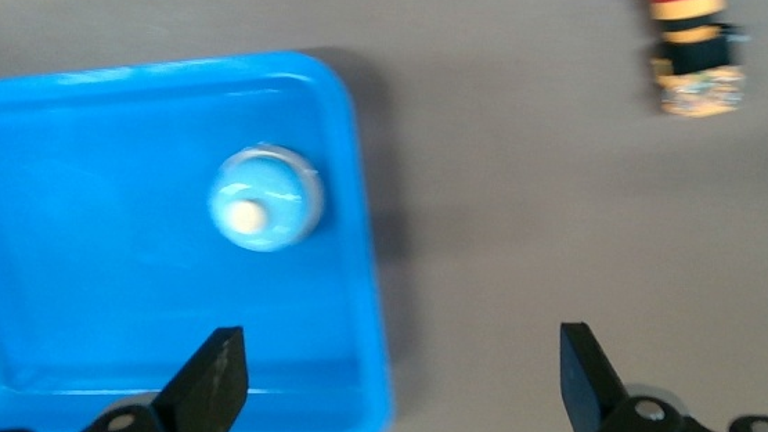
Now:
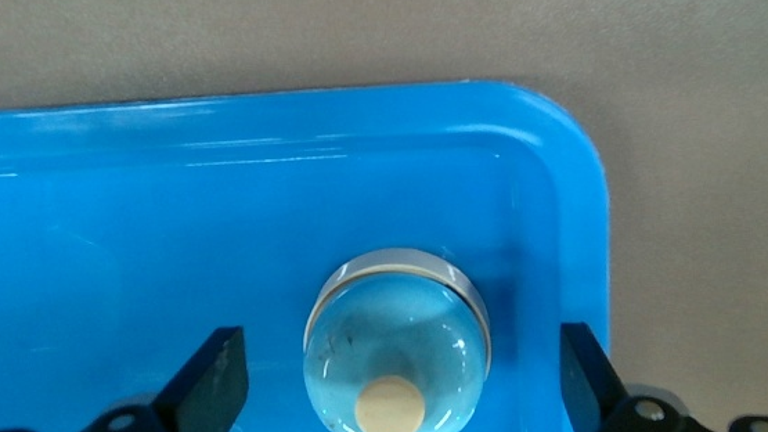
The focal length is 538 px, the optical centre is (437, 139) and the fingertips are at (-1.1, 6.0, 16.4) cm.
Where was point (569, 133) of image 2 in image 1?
[326, 78]
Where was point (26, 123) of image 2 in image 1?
[63, 79]
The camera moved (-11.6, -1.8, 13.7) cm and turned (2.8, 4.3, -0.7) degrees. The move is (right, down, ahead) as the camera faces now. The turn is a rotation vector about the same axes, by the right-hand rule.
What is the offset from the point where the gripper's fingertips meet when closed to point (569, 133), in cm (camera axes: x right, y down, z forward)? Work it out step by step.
Same point in image 1: (326, 78)
Lens distortion: small
Without the rotation = (326, 78) rotated by (-2.8, -4.3, 0.7) degrees = (284, 102)
Parallax in x = 284 − 569 = -285 px
Pixels from centre = 284 − 437 = -153 px
Depth = (focal length × move right − pixels from centre × move ahead) / parallax = (538 × (-11.6) − (-153) × 13.7) / (-285) = (-6240.8 − (-2096.1)) / (-285) = -4144.7 / (-285) = 14.5 cm
Right of the camera = (x − centre x) × depth / focal length = (569 − 437) × 14.5 / 538 = 3.6 cm
Down from the camera = (y − centre y) × depth / focal length = (133 − 139) × 14.5 / 538 = -0.2 cm
From the fingertips = (right, down, depth) − fingertips = (3.6, -0.2, 14.5) − (-1.1, 6.0, 16.4) = (4.7, -6.2, -1.9) cm
If I closed now, would that point be between the fingertips? no
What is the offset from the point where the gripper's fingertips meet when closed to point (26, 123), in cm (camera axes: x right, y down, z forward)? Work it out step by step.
Same point in image 1: (63, 79)
Lens distortion: small, but the parallax is too slight for a reliable depth
Depth ≈ 15.7 cm
Right of the camera ≈ -12.2 cm
Down from the camera ≈ -0.5 cm
From the fingertips = (right, down, depth) − fingertips = (-12.2, -0.5, 15.7) − (-1.1, 6.0, 16.4) = (-11.1, -6.5, -0.7) cm
If I closed now, would that point be between the fingertips? no
